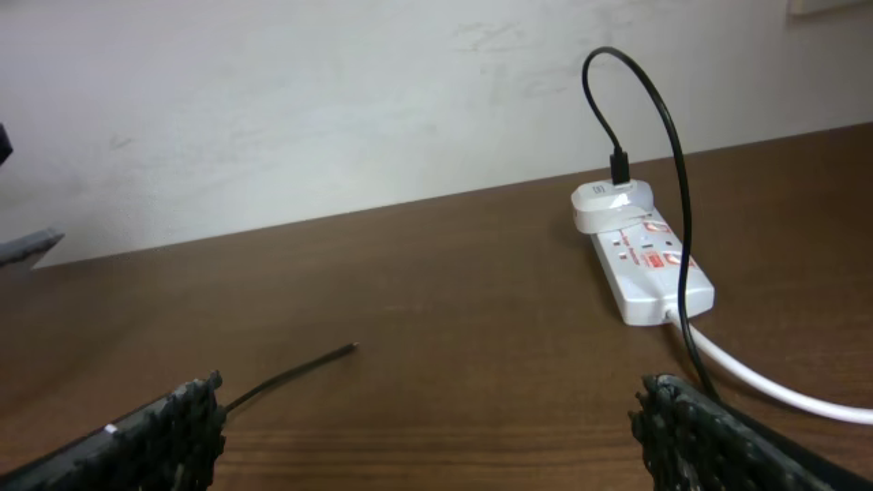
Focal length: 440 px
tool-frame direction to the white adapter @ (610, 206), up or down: Down.
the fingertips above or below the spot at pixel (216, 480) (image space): Above.
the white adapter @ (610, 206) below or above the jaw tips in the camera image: Above.
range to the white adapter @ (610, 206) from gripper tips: 35 cm.
